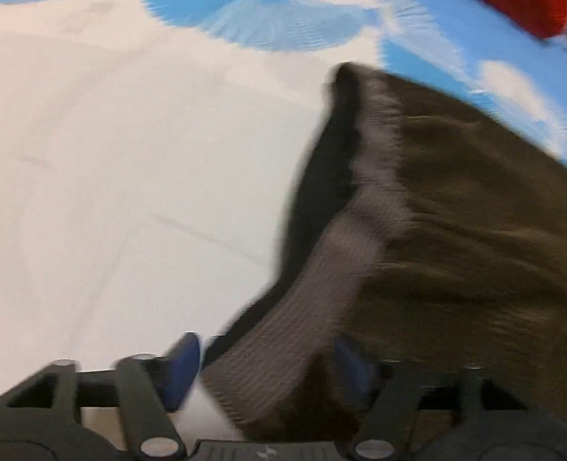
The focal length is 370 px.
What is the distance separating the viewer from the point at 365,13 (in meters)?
0.430

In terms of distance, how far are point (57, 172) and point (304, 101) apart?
0.212 meters

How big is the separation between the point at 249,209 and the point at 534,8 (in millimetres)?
882

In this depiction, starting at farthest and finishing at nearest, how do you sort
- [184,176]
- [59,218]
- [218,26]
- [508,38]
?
[508,38]
[218,26]
[184,176]
[59,218]

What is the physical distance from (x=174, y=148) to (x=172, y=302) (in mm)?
115

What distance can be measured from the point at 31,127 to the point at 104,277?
0.153 m

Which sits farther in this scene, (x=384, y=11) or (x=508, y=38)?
(x=508, y=38)

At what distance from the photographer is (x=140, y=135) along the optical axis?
25.4 centimetres

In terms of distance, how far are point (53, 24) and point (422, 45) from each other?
1.513 ft

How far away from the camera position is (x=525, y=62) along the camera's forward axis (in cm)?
53.7

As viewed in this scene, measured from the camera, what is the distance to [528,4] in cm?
58.7

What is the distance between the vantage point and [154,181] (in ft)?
0.784

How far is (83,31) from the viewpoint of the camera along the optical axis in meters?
0.300

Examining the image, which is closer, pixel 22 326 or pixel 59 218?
pixel 22 326

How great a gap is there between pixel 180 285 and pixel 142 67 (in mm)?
207

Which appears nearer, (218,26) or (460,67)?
(218,26)

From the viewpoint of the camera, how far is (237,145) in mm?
269

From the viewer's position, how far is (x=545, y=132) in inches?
16.78

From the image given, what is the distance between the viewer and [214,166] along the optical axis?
0.256 metres

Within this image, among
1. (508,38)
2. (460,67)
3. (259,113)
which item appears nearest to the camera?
(259,113)

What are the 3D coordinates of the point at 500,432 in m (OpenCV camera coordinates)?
(0.046, 0.041, 0.057)

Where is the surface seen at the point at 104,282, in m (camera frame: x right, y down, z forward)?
(-0.108, 0.030, 0.200)

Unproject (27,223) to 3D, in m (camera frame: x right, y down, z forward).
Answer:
(-0.172, -0.007, 0.203)
